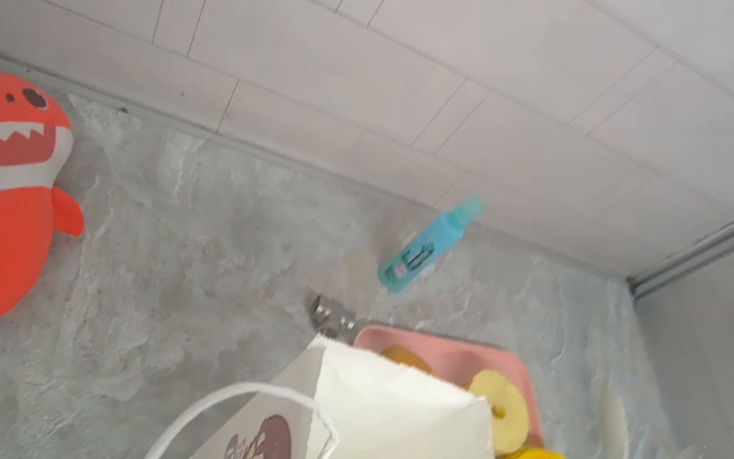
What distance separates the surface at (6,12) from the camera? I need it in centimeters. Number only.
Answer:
56.8
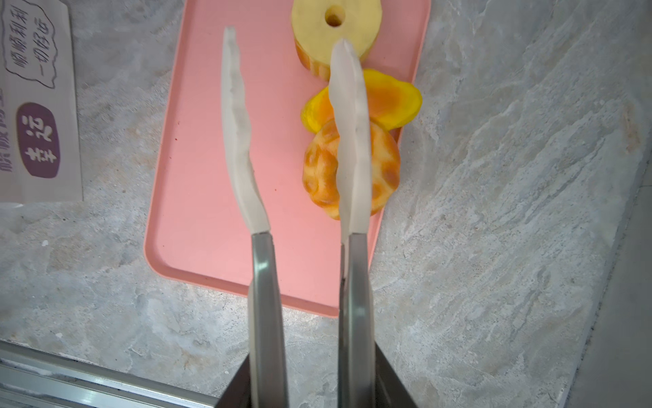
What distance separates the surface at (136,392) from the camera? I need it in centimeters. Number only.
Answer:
29.5
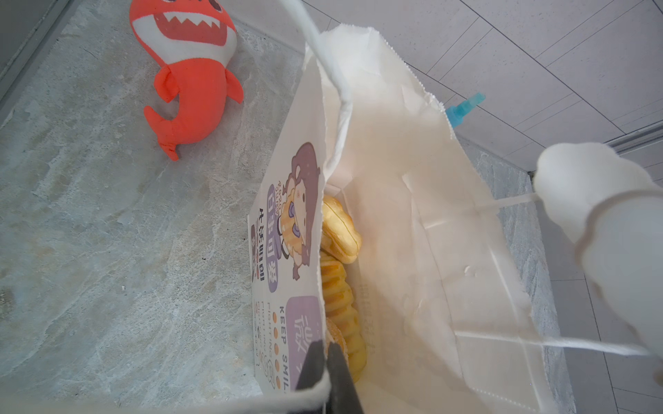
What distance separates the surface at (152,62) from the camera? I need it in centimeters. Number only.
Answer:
34.8
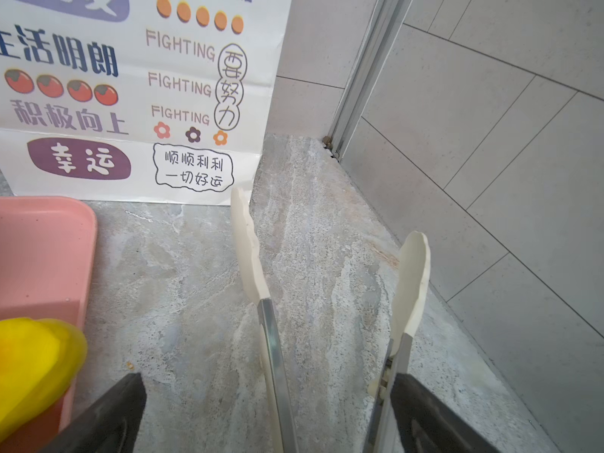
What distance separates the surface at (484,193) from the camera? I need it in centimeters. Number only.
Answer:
31.4
